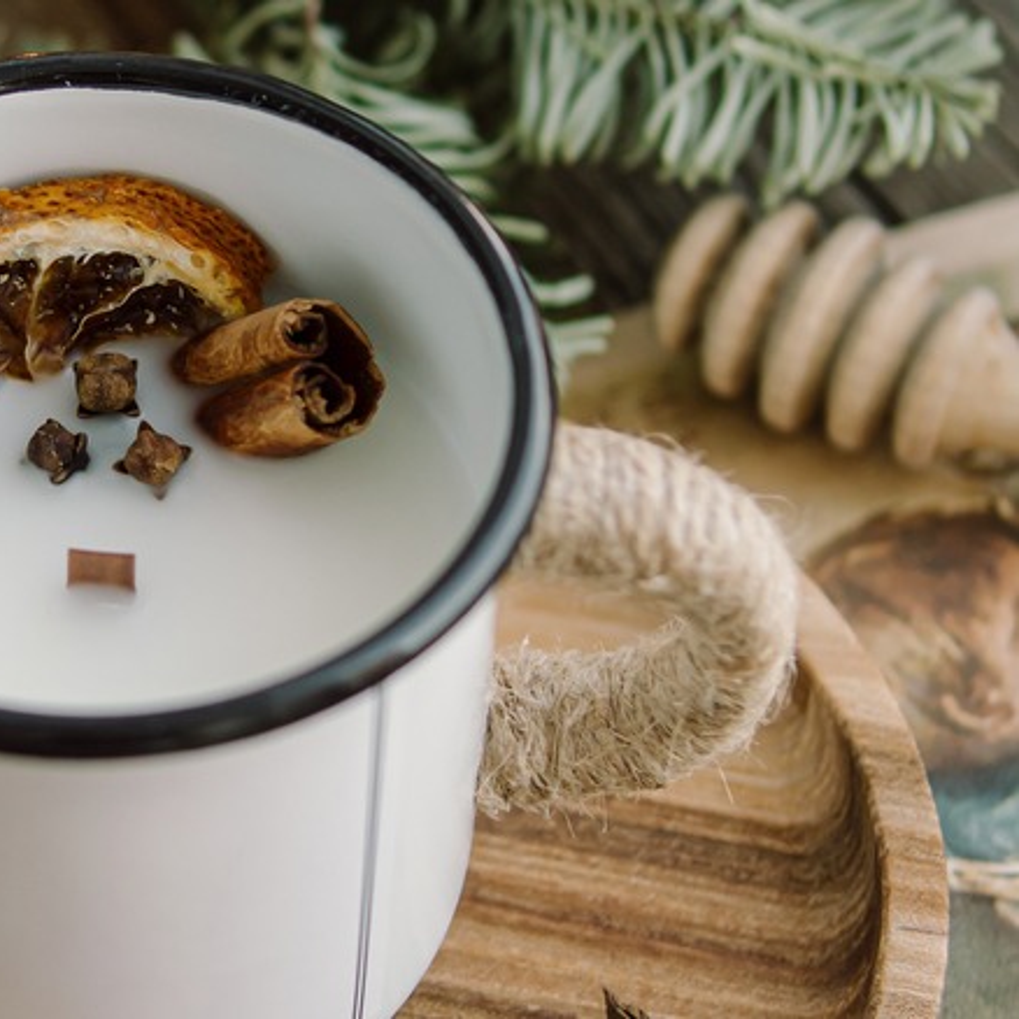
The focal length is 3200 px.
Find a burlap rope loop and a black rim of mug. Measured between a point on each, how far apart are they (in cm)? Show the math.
Burlap rope loop: at (664, 668), depth ~ 29.9 cm
Black rim of mug: at (133, 724), depth ~ 26.3 cm
Difference across the image ~ 5.0 cm
Depth difference = 29.9 - 26.3 = 3.6 cm
Total distance = sqrt(difference across the image**2 + depth difference**2) = sqrt(5.0**2 + 3.6**2) = 6.2 cm
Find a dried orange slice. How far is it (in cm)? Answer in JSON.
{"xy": [80, 264], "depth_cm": 31.9}
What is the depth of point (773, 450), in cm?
41.6
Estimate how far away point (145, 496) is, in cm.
30.8
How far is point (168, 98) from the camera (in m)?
0.309
